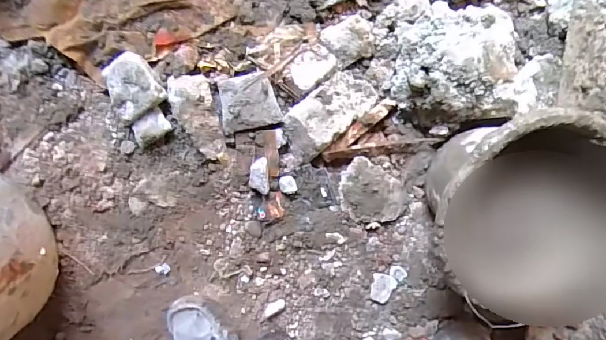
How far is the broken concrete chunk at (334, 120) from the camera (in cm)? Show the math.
Endpoints: (291, 153), (370, 83)
Actual size ≈ 15.2 cm
Size in pixels = √((370 − 291)² + (153 − 83)²) = 106 px
Focal length ≈ 420 px
Distance from the camera = focal length × actual size / size in pixels = 420 × 15.2 / 106 = 60.2 cm
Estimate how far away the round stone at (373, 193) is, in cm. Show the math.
Endpoints: (338, 190), (406, 190)
Actual size ≈ 10.2 cm
Size in pixels = 406 − 338 = 68 px
Distance from the camera = focal length × actual size / size in pixels = 420 × 10.2 / 68 = 63.0 cm
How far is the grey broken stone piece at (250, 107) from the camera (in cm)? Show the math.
Endpoints: (221, 122), (280, 108)
Actual size ≈ 8.5 cm
Size in pixels = √((280 − 221)² + (122 − 108)²) = 61 px
Distance from the camera = focal length × actual size / size in pixels = 420 × 8.5 / 61 = 58.5 cm
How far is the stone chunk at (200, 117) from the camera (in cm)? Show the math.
Endpoints: (184, 75), (207, 159)
Actual size ≈ 11.8 cm
Size in pixels = √((207 − 184)² + (159 − 75)²) = 87 px
Distance from the camera = focal length × actual size / size in pixels = 420 × 11.8 / 87 = 57.0 cm
